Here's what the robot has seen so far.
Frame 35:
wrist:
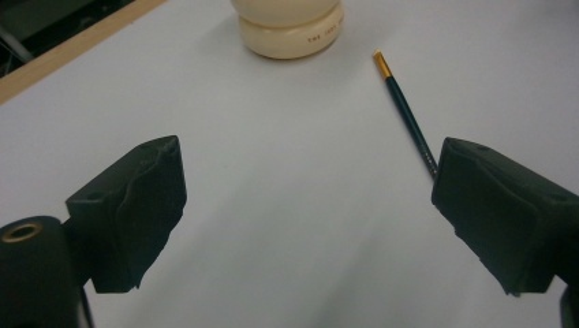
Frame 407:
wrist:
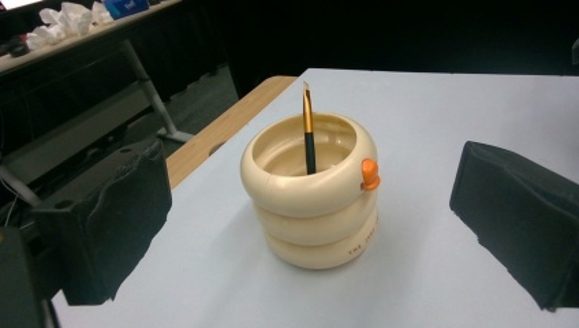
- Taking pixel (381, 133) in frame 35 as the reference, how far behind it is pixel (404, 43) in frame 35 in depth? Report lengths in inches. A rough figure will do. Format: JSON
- {"result_in": 2}
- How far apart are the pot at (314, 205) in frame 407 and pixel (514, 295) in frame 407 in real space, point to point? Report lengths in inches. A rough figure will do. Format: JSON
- {"result_in": 6}
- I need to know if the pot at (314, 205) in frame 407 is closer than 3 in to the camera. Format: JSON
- {"result": false}
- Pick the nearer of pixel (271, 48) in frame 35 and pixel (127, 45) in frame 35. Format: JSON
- {"result": "pixel (271, 48) in frame 35"}
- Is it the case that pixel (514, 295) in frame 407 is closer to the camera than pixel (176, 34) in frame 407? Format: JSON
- {"result": true}
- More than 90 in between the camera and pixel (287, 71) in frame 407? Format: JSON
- {"result": false}
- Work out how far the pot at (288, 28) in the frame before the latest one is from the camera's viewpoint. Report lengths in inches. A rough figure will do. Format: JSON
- {"result_in": 10}
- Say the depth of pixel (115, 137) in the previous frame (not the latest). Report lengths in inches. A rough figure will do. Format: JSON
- {"result_in": 10}
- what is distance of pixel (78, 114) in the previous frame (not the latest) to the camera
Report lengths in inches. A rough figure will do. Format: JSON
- {"result_in": 11}
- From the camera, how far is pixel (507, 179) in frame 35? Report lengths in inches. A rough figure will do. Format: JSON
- {"result_in": 3}
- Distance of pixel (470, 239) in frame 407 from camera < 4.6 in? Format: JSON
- {"result": false}
